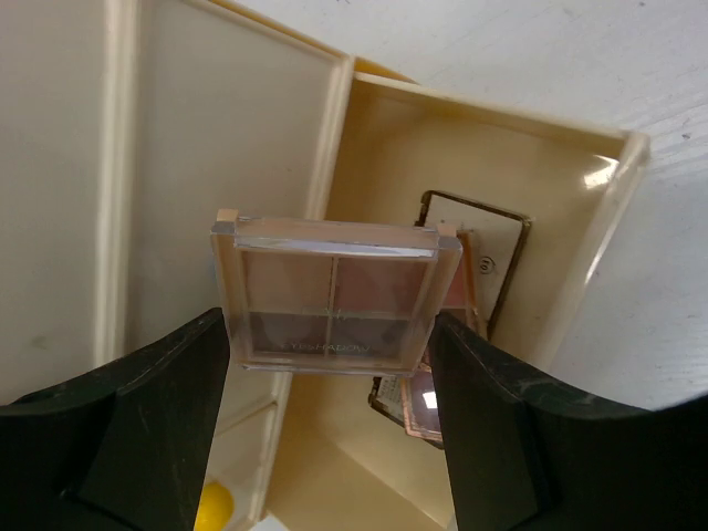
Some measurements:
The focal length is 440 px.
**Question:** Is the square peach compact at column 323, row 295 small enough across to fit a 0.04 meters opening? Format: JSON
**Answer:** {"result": false}

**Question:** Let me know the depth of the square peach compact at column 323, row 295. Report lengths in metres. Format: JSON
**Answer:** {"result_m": 0.13}

